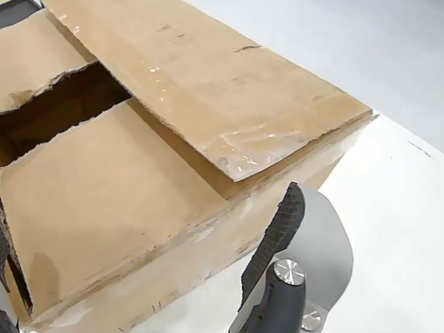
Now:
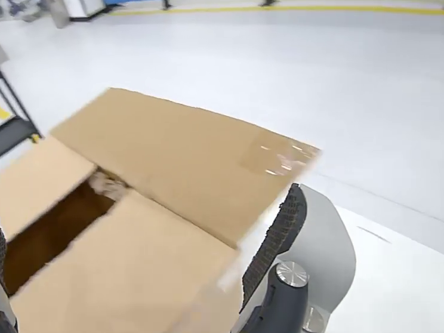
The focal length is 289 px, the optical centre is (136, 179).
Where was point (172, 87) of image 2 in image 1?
[199, 5]
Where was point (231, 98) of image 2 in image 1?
[259, 31]
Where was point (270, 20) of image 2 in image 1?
out of view
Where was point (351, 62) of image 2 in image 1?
[389, 25]
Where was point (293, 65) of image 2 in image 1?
[332, 12]
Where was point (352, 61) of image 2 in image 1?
[391, 25]
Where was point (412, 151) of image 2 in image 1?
[422, 125]
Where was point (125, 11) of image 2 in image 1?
out of view
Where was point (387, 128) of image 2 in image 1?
[405, 98]
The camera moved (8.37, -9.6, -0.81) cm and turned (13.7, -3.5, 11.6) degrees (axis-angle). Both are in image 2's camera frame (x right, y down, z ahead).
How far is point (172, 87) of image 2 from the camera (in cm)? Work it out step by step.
Same point in image 1: (199, 5)
Lens distortion: too large to triangulate
Depth ≈ 203.1 cm
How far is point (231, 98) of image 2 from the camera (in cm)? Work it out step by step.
Same point in image 1: (259, 31)
Lens distortion: too large to triangulate
Depth ≈ 170.7 cm
